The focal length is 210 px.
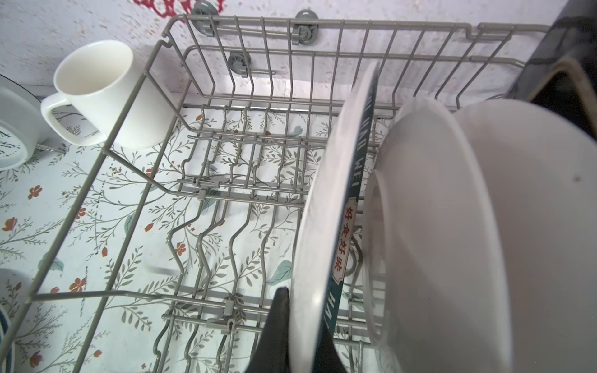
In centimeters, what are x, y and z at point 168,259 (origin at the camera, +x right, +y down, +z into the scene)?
(-14.0, 7.9, 23.0)

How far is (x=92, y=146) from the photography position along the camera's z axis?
29.0cm

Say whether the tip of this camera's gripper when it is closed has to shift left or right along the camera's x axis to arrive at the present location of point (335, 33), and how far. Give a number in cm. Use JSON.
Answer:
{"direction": "right", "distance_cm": 4.7}

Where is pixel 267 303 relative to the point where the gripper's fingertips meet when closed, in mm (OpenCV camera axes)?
(-29, 63, 116)

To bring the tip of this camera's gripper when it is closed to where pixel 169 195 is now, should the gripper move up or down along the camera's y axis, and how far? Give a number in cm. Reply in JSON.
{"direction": "up", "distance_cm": 3.6}

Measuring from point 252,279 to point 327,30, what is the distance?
0.918ft

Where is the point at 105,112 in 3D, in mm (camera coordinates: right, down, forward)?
(-206, -70, 225)

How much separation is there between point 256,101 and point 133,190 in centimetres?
19.5

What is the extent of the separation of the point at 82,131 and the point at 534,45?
1.933 feet

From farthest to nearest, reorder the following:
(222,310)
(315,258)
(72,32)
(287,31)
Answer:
1. (72,32)
2. (287,31)
3. (222,310)
4. (315,258)

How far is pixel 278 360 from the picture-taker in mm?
61

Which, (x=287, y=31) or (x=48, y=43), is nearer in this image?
(x=287, y=31)

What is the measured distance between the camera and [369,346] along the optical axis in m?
0.19

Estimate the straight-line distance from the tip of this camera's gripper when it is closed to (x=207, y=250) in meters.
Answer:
0.17

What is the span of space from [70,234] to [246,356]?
244 millimetres

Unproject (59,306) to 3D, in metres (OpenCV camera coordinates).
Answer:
(-0.245, 0.120, 0.216)

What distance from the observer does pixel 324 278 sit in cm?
6.5

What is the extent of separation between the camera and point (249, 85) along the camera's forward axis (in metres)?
0.31

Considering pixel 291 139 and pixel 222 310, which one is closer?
pixel 222 310

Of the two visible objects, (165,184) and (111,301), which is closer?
(111,301)

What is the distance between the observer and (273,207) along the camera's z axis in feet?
0.81

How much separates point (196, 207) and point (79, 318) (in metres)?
0.15

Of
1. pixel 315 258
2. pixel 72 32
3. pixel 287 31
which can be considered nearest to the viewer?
pixel 315 258

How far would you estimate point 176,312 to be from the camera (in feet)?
0.69

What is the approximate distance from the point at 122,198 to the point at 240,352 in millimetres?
218

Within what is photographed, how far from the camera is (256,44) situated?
0.883ft

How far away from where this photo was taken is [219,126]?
0.963 feet
